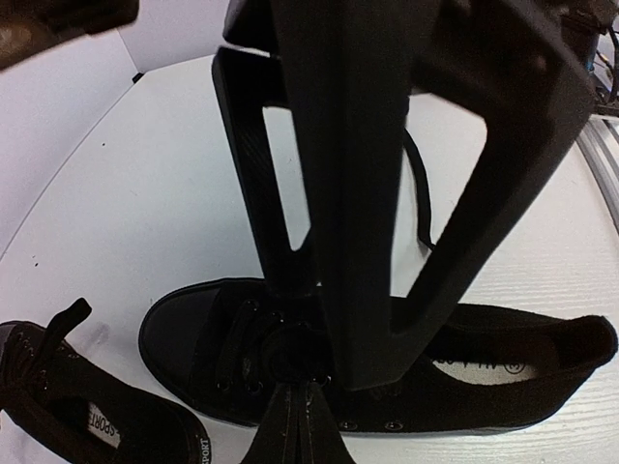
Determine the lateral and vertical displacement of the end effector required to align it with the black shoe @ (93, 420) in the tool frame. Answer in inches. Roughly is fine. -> left by 6, down by 4
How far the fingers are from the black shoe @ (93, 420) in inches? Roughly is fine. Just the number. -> 7
